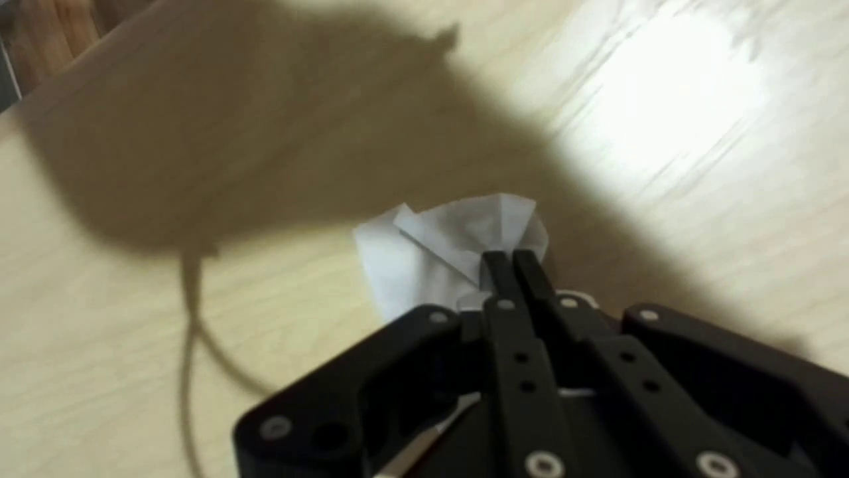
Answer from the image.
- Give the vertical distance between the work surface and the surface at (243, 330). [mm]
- 0 mm
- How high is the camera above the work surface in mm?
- 174 mm
